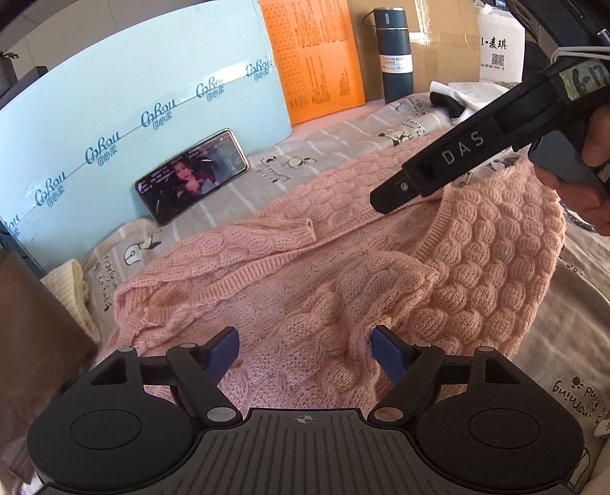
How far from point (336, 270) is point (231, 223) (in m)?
0.12

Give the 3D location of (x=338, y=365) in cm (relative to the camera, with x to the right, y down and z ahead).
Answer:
(1.8, 5.8, 15.3)

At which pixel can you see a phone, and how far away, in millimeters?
[191, 174], 361 millimeters

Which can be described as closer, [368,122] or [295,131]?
[368,122]

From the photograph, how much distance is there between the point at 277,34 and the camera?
386 millimetres

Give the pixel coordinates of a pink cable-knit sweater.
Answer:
[342, 274]

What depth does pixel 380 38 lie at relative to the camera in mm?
410

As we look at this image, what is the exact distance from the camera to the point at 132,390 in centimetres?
6.2

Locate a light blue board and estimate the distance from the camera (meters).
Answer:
[114,95], 0.246 meters

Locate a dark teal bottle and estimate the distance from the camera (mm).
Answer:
[394,53], 418 mm

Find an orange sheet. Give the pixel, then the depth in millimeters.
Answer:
(316, 53), 435 millimeters

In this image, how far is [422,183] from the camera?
11.7 centimetres

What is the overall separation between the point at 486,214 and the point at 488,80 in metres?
0.82

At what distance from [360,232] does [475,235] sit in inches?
4.06

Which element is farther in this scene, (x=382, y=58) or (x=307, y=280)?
(x=382, y=58)

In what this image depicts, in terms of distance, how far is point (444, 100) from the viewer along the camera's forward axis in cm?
38.3

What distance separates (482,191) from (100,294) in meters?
0.43

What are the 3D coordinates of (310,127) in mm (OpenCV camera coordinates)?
(8, -254, 496)

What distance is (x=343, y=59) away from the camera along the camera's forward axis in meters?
0.46

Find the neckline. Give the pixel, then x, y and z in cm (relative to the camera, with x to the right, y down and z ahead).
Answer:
(439,220), at (11.5, -3.6, 22.8)

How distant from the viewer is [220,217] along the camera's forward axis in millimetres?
313

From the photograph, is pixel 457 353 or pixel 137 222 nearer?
pixel 457 353

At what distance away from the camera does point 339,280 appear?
213 millimetres
